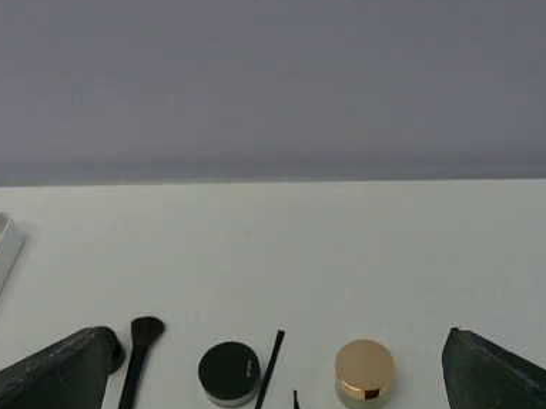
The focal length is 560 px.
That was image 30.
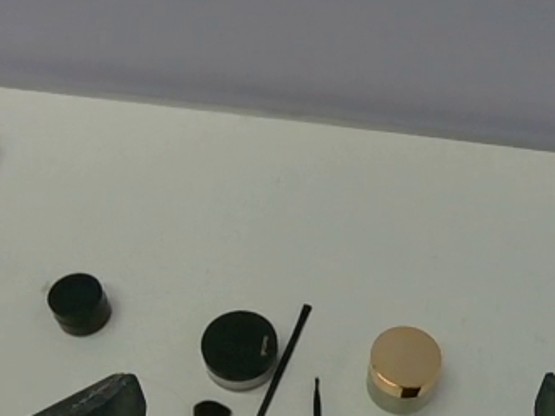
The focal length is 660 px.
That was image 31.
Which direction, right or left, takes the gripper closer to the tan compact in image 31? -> Right.
